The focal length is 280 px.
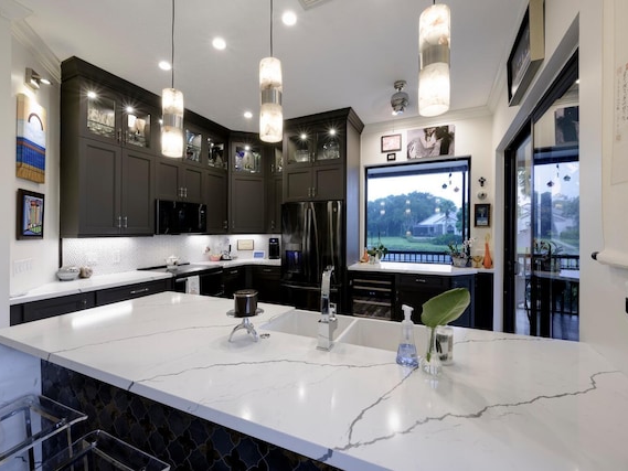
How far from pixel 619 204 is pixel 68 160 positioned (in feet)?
12.8

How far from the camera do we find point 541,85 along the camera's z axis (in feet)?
5.81

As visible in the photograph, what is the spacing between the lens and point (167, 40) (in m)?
2.34

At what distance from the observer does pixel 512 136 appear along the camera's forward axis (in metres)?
2.68

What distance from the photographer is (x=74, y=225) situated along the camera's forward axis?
2718 mm

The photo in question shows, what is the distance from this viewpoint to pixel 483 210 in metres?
3.59

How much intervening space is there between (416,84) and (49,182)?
12.4ft

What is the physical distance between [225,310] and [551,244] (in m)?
2.14

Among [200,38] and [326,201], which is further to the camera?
[326,201]

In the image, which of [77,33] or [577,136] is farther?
[77,33]

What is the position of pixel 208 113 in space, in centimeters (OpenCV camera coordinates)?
(-144, -166, 382)

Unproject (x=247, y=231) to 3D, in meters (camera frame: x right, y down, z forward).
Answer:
(-1.09, -0.07, 4.62)

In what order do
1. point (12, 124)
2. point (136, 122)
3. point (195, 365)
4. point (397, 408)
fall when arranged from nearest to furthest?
point (397, 408), point (195, 365), point (12, 124), point (136, 122)

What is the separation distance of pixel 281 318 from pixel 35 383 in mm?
1267

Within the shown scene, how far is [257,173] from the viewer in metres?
4.66

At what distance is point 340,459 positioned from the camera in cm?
60

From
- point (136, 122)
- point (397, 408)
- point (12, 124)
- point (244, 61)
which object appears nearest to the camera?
point (397, 408)

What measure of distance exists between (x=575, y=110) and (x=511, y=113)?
1121 millimetres

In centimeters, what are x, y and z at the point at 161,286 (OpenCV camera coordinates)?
(-171, 57, 316)

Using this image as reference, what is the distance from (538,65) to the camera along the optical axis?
1.69m

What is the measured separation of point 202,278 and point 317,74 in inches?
110

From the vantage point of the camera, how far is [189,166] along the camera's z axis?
3860 mm

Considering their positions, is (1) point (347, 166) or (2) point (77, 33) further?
(1) point (347, 166)
